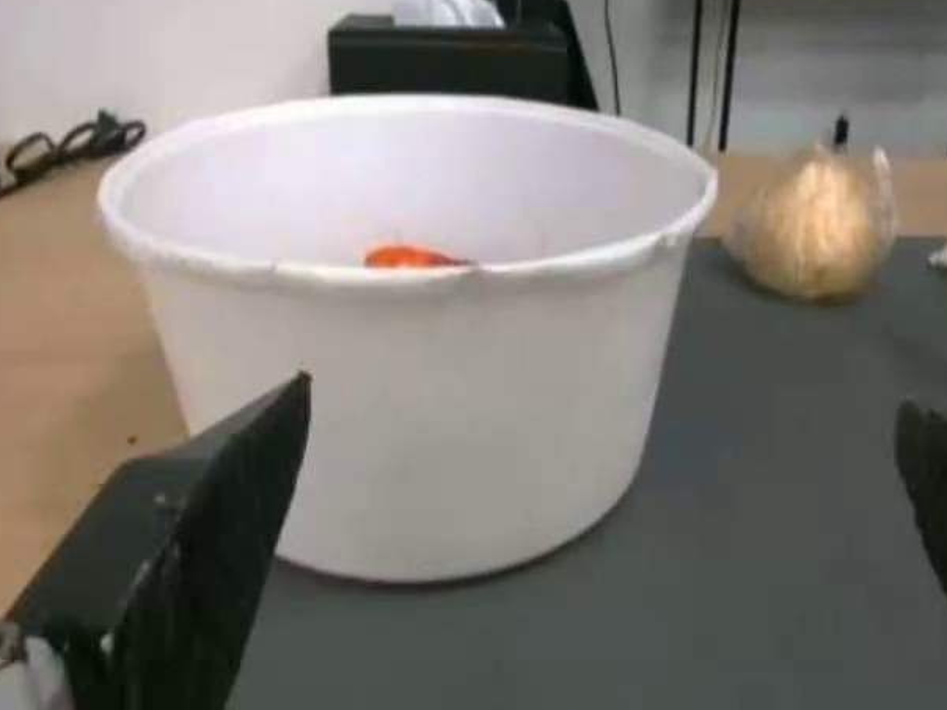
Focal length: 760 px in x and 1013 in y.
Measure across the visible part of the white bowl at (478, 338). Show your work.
True size: about 16.9 cm
Edge pixels: (160, 338), (666, 338)
Size in pixels = 666 - 160 = 506 px
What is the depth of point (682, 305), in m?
0.46
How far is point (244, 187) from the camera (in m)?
0.35
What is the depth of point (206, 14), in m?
0.72
